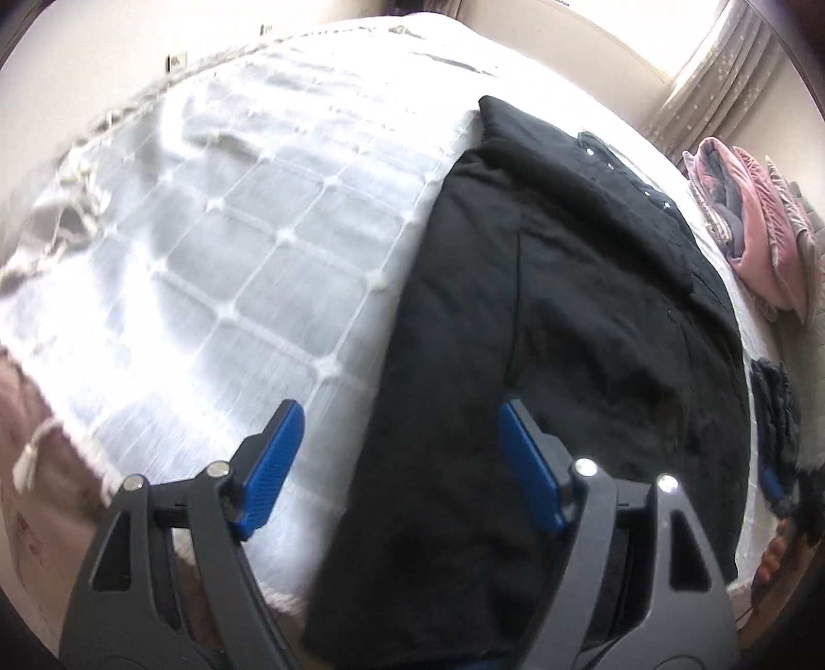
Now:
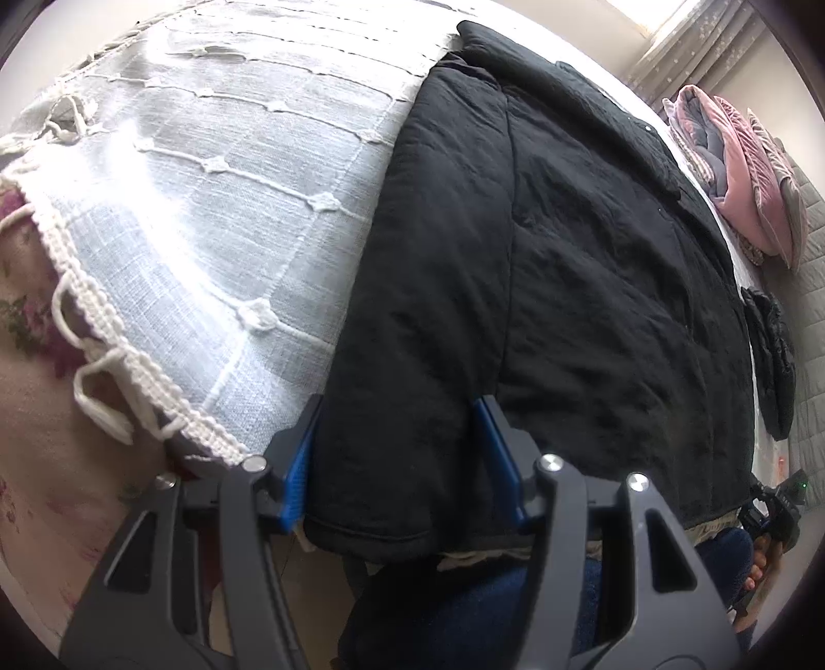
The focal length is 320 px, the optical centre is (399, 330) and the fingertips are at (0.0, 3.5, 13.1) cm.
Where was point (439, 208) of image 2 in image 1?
[436, 384]
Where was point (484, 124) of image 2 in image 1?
[492, 265]
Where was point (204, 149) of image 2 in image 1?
[216, 288]
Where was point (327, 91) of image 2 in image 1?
[336, 214]
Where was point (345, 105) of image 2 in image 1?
[353, 235]
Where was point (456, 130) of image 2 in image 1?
[461, 281]
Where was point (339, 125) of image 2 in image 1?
[345, 266]
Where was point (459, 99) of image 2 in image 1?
[471, 230]
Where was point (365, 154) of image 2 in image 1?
[369, 308]
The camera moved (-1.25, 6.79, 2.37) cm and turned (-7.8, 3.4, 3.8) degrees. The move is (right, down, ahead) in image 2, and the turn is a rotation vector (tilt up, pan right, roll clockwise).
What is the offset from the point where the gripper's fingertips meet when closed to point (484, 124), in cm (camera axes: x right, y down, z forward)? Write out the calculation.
Match in image 1: (492, 265)
Lens distortion: too large to triangulate
Depth by eye: about 20.1 cm
Right of the camera: about 6.5 cm
Down from the camera: about -15.7 cm
Offset = (right, down, depth) - fingertips = (6.5, -15.7, 20.1) - (0.0, 3.5, 13.1) = (6.5, -19.2, 7.0) cm
Between the fingers? no
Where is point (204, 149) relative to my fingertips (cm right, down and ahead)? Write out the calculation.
Match in image 1: (216, 288)
Lens distortion: too large to triangulate
Depth by eye: about 14.4 cm
Right of the camera: about -11.8 cm
Down from the camera: about -11.0 cm
Offset = (right, down, depth) - fingertips = (-11.8, -11.0, 14.4) - (0.0, 3.5, 13.1) = (-11.8, -14.5, 1.3) cm
Between the fingers? no
